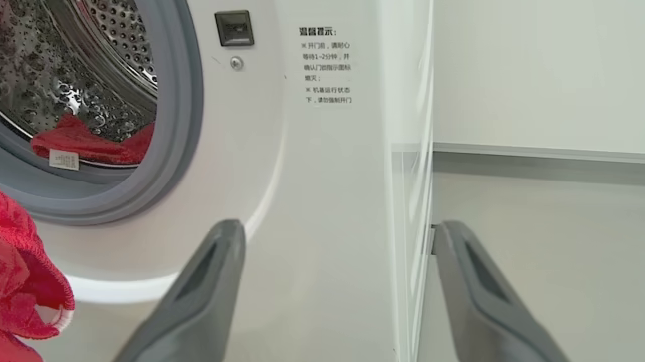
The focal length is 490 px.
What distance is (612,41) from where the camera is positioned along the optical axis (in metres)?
0.759

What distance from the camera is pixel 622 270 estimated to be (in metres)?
0.693

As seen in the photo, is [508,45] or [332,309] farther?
[508,45]

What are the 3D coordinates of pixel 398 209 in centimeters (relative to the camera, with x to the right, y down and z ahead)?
(5.3, 2.0, 34.3)

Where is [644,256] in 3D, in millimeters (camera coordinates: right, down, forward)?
(479, 112, 713)

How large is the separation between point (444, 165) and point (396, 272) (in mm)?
704

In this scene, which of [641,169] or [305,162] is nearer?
[305,162]

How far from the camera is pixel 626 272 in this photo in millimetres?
689

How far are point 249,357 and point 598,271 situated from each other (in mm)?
539

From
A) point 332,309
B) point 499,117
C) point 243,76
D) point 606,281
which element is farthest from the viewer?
point 499,117

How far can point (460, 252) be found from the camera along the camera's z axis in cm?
10.0

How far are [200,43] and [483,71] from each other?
2.082 feet

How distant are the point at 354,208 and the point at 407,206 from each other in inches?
3.07

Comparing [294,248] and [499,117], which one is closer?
[294,248]

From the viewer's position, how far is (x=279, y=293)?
1.264 ft

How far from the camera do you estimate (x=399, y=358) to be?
40.3 cm

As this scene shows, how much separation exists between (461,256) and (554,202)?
0.848 meters

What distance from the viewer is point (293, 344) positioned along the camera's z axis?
41.5 cm

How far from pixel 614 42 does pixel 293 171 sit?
26.26 inches

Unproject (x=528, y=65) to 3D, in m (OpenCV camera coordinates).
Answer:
(0.334, -0.188, 0.813)

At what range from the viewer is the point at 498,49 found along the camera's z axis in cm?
81.5

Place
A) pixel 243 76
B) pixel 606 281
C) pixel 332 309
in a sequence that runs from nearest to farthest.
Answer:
pixel 243 76
pixel 332 309
pixel 606 281

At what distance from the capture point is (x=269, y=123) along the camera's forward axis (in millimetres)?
329
